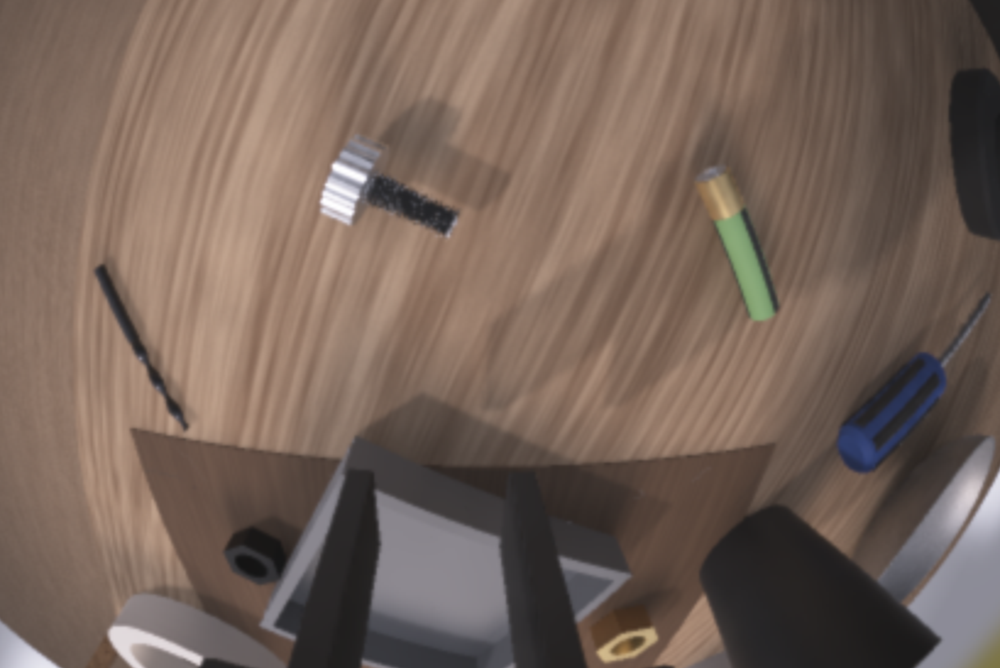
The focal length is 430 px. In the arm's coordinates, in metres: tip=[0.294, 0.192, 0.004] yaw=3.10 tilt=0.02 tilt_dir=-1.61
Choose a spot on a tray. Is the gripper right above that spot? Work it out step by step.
Tray: pixel (438, 573)
Spot straight below the gripper: (441, 439)
Gap right in the picture ~ 0.000 m
Gap up in the picture ~ -0.054 m
Picture right, in the arm's axes = (cos(yaw), sin(yaw)) = (cos(3.10), sin(3.10)) = (-0.999, 0.042)
Picture up, in the arm's axes = (-sin(yaw), cos(yaw)) = (-0.042, -0.999)
Move = gap right * picture right + gap up * picture up = 0.000 * (-0.999, 0.042) + (-0.054) * (-0.042, -0.999) = (0.002, 0.054) m
New position = tip + move = (0.294, 0.192) + (0.002, 0.054) = (0.296, 0.246) m
Length of the move = sqrt(0.002**2 + 0.054**2) = 0.054 m
Lined up (within 0.02 m)? 0.054 >= 0.02, so no
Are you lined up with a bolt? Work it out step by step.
Bolt: pixel (380, 189)
Spot straight below the gripper: (441, 439)
Gap right in the picture ~ -0.013 m
Gap up in the picture ~ 0.067 m
Picture right, in the arm's axes = (cos(yaw), sin(yaw)) = (cos(3.10), sin(3.10)) = (-0.999, 0.042)
Picture up, in the arm's axes = (-sin(yaw), cos(yaw)) = (-0.042, -0.999)
Move = gap right * picture right + gap up * picture up = -0.013 * (-0.999, 0.042) + 0.067 * (-0.042, -0.999) = (0.010, -0.067) m
New position = tip + move = (0.294, 0.192) + (0.010, -0.067) = (0.304, 0.125) m
Length of the move = sqrt(0.010**2 + (-0.067)**2) = 0.068 m
Lined up (within 0.02 m)? 0.068 >= 0.02, so no
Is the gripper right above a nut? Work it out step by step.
Nut: pixel (257, 546)
Spot straight below the gripper: (441, 439)
Gap right in the picture ~ -0.061 m
Gap up in the picture ~ -0.044 m
Picture right, in the arm's axes = (cos(yaw), sin(yaw)) = (cos(3.10), sin(3.10)) = (-0.999, 0.042)
Picture up, in the arm's axes = (-sin(yaw), cos(yaw)) = (-0.042, -0.999)
Move = gap right * picture right + gap up * picture up = -0.061 * (-0.999, 0.042) + (-0.044) * (-0.042, -0.999) = (0.063, 0.041) m
New position = tip + move = (0.294, 0.192) + (0.063, 0.041) = (0.357, 0.233) m
Length of the move = sqrt(0.063**2 + 0.041**2) = 0.075 m
Lined up (within 0.02 m)? 0.075 >= 0.02, so no
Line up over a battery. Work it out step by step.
Battery: pixel (739, 241)
Spot straight below the gripper: (441, 439)
Gap right in the picture ~ 0.076 m
Gap up in the picture ~ 0.060 m
Picture right, in the arm's axes = (cos(yaw), sin(yaw)) = (cos(3.10), sin(3.10)) = (-0.999, 0.042)
Picture up, in the arm's axes = (-sin(yaw), cos(yaw)) = (-0.042, -0.999)
Move = gap right * picture right + gap up * picture up = 0.076 * (-0.999, 0.042) + 0.060 * (-0.042, -0.999) = (-0.078, -0.057) m
New position = tip + move = (0.294, 0.192) + (-0.078, -0.057) = (0.216, 0.135) m
Length of the move = sqrt((-0.078)**2 + (-0.057)**2) = 0.097 m
Lined up before moving (within 0.02 m)? 0.097 >= 0.02, so no
